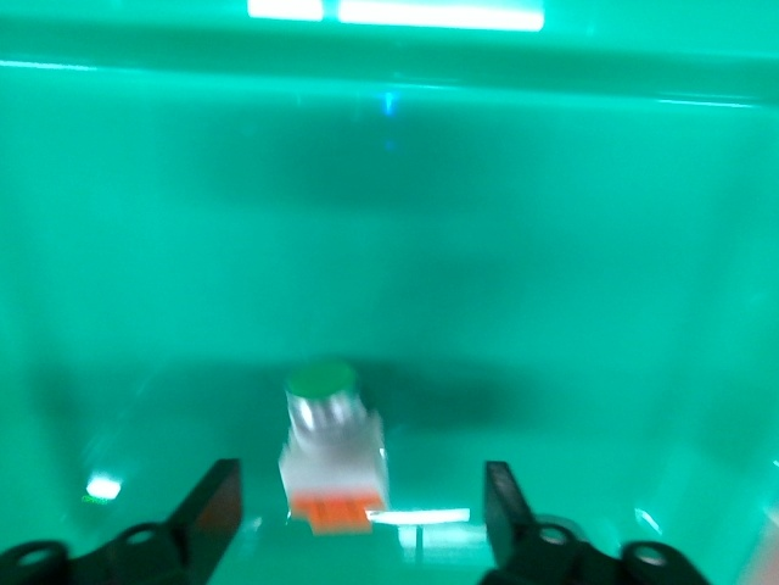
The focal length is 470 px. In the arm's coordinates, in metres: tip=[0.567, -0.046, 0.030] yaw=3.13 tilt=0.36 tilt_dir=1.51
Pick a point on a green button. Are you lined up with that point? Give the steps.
Green button: at (320, 380)
Spot straight below the gripper: (367, 438)
Gap right in the image ≈ -0.018 m
Gap up in the image ≈ 0.019 m
Image right, in the arm's axes = (cos(yaw), sin(yaw)) = (cos(3.13), sin(3.13)) = (-1.000, 0.012)
Image up, in the arm's axes = (-sin(yaw), cos(yaw)) = (-0.012, -1.000)
Move = gap right × image right + gap up × image up = -0.018 × (-1.000, 0.012) + 0.019 × (-0.012, -1.000) = (0.018, -0.019) m
New position = tip + move = (0.567, -0.046) + (0.018, -0.019) = (0.585, -0.065) m
Distance to move = √(0.018² + (-0.019)²) = 0.026 m
Lined up (within 0.02 m)? 0.026 ≥ 0.02, so no
